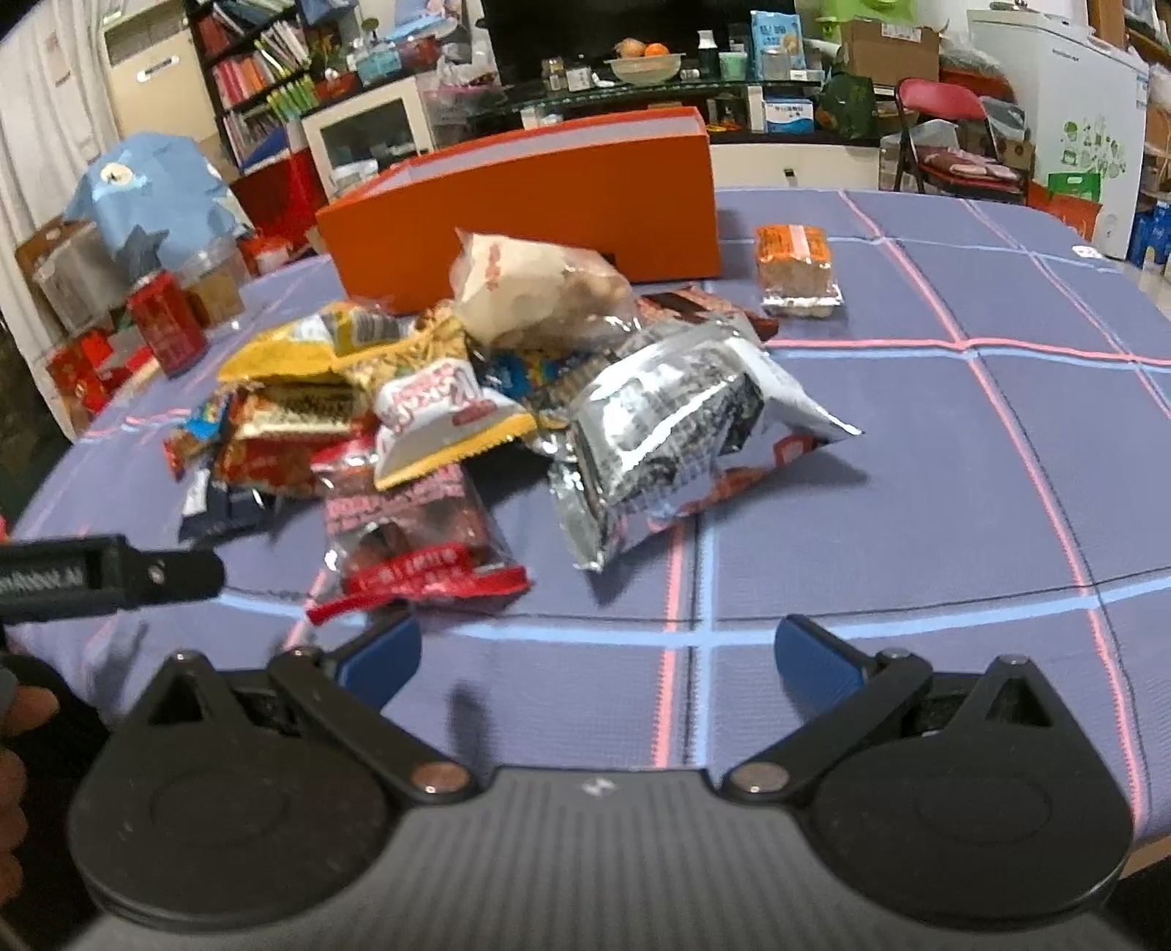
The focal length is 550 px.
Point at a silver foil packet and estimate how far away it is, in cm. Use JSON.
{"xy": [697, 414], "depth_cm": 17.8}
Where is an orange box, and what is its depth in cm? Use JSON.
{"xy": [623, 186], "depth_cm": 30.1}
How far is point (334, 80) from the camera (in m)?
1.284
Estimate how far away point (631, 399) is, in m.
0.189
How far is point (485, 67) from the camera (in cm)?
140.3
